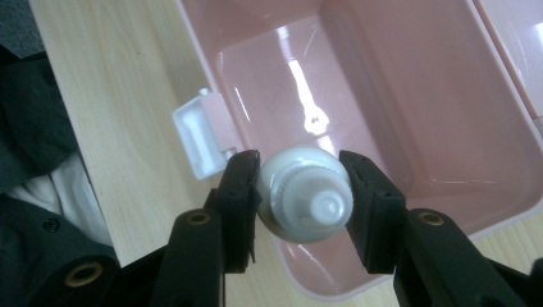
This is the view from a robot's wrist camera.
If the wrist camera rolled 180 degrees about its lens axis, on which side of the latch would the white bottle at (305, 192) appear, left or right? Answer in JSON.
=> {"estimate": "left"}
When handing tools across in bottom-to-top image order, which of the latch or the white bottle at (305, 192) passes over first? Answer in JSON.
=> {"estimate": "the white bottle"}
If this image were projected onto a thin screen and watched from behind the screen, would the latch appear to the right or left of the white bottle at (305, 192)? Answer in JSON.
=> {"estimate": "right"}
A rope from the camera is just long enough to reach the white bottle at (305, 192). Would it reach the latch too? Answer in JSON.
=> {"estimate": "no"}
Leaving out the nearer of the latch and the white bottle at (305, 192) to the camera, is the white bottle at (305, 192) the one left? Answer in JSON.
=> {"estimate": "no"}
